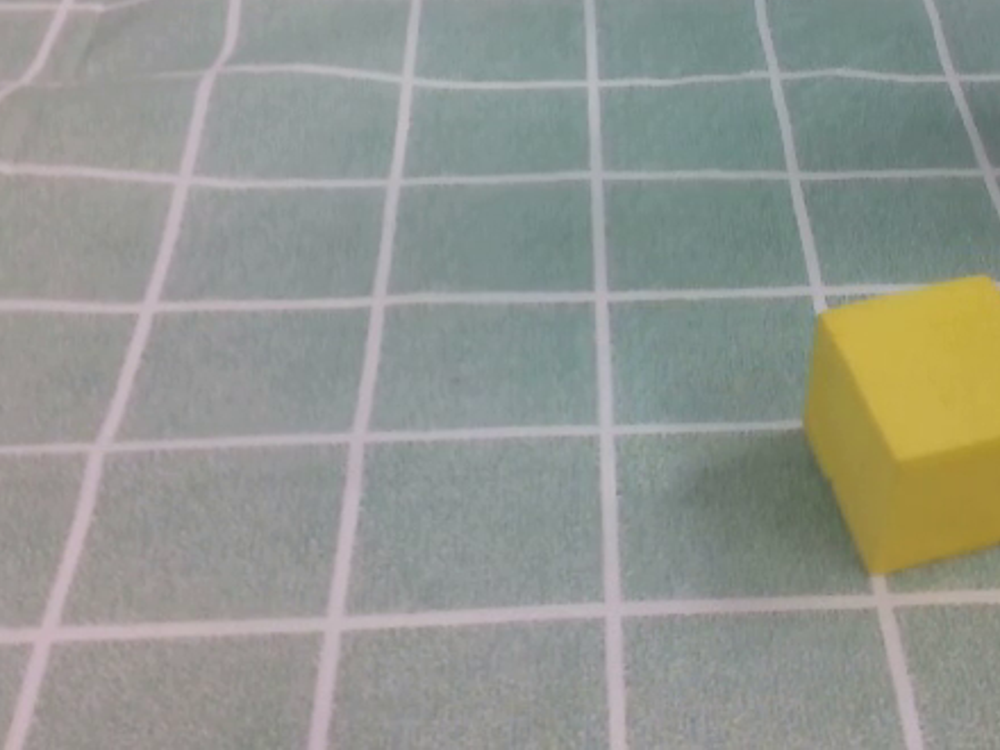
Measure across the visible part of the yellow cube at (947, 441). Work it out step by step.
Real span ≈ 4.8 cm
Edges: (908, 290), (975, 550)
Span in pixels = √((975 − 908)² + (550 − 290)²) = 268 px
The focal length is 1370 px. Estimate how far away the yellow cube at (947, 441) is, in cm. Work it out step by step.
Depth = focal length × real span ÷ span in pixels = 1370 × 4.8 ÷ 268 = 24.5 cm
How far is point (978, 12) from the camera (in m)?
0.384
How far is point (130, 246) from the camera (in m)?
0.304
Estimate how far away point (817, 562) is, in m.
0.249
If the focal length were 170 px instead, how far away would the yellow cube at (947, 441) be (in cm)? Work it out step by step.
Depth = focal length × real span ÷ span in pixels = 170 × 4.8 ÷ 268 = 3.0 cm
